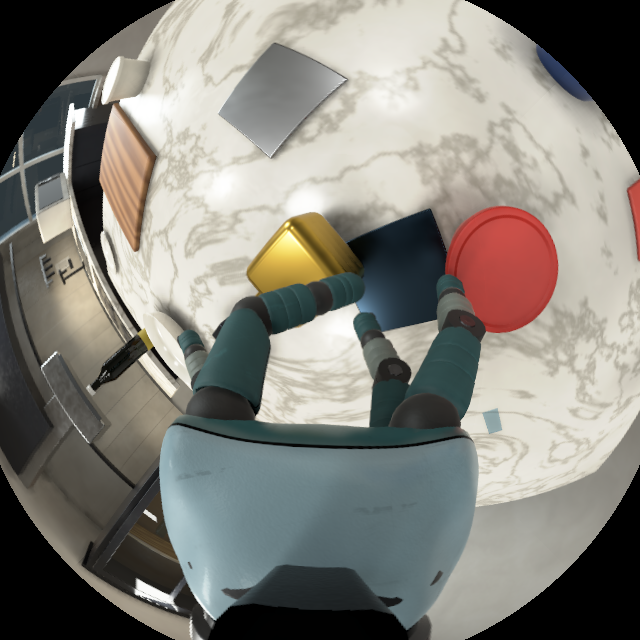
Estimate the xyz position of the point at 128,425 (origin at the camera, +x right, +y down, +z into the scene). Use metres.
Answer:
(-1.825, 1.006, 1.244)

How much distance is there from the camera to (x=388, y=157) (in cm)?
13.0

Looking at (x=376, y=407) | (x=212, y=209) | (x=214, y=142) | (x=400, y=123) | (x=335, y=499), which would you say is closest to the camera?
(x=335, y=499)

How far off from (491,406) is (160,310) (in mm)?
748

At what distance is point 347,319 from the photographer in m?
0.238

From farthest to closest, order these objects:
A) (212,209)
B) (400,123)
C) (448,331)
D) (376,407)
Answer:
(212,209)
(400,123)
(376,407)
(448,331)

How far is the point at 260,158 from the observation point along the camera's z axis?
16.7 centimetres

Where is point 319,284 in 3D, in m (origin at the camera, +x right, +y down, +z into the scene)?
(0.000, -0.015, 0.091)

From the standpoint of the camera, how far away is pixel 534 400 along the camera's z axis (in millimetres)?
175

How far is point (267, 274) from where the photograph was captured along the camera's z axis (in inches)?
6.48

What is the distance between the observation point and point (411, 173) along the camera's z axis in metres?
0.130

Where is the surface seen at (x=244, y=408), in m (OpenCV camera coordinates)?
(-0.018, 0.022, 0.046)

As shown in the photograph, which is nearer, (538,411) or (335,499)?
(335,499)

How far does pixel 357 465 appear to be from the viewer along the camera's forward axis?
28 millimetres

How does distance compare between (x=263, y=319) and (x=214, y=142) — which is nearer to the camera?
(x=263, y=319)

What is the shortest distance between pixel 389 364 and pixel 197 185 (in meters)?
0.305

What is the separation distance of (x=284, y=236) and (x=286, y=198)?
77 mm

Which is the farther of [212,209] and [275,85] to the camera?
[212,209]

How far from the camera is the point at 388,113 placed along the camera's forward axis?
105 millimetres

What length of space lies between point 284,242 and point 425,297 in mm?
135

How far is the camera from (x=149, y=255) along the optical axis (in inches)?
13.92

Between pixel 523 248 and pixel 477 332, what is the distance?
3.46 inches

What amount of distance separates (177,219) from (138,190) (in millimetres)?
135
